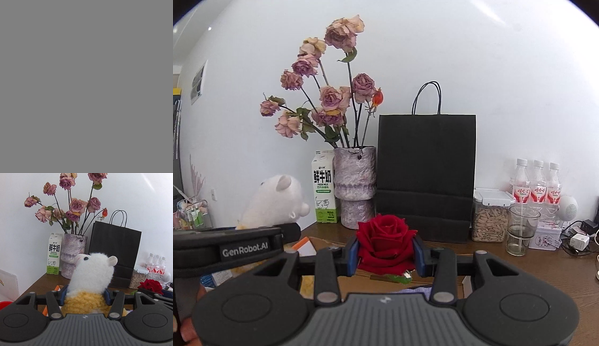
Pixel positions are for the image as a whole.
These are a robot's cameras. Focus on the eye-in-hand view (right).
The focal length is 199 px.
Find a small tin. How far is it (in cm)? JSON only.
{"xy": [545, 236], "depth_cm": 38.4}
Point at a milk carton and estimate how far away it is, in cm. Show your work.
Position in the image: (324, 194)
Edges: (321, 151), (327, 223)
Span in pixels = sqrt((327 - 321)^2 + (223 - 151)^2) = 72 px
Physical span ≈ 23.2 cm
Distance = focal length * physical span / span in pixels = 199 * 23.2 / 72 = 64.1 cm
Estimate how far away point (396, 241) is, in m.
0.12
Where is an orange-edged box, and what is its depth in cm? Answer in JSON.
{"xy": [303, 246], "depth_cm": 35.0}
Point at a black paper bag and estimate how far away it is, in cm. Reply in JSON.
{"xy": [426, 175], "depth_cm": 48.3}
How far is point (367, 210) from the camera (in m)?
0.58
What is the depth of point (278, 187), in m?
0.17
